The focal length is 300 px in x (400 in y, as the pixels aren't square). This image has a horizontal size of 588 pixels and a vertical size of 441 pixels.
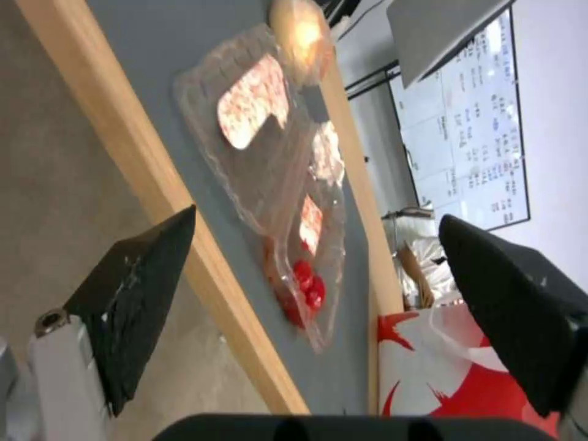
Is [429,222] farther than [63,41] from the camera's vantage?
Yes

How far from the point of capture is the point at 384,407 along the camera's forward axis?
0.466 m

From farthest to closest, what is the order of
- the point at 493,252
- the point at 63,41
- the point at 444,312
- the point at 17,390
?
the point at 444,312
the point at 63,41
the point at 493,252
the point at 17,390

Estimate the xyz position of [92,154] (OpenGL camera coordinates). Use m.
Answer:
(-0.627, 0.156, -0.915)

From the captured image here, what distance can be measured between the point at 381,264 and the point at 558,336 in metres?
0.721

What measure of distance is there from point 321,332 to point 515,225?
3.304m

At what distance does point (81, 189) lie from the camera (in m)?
0.864

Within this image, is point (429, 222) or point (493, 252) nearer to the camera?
point (493, 252)

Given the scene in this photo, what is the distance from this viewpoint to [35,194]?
0.760m

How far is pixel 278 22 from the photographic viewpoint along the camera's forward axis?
0.339 meters

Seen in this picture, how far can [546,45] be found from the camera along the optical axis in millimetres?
2189

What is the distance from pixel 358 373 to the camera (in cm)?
42.1

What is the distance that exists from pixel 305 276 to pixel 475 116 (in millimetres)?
2875

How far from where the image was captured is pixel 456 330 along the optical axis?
44.0cm

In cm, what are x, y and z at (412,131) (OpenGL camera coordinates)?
(114.3, 65.2, -284.8)

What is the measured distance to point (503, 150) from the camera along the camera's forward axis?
2.606m

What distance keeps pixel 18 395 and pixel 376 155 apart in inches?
131.96
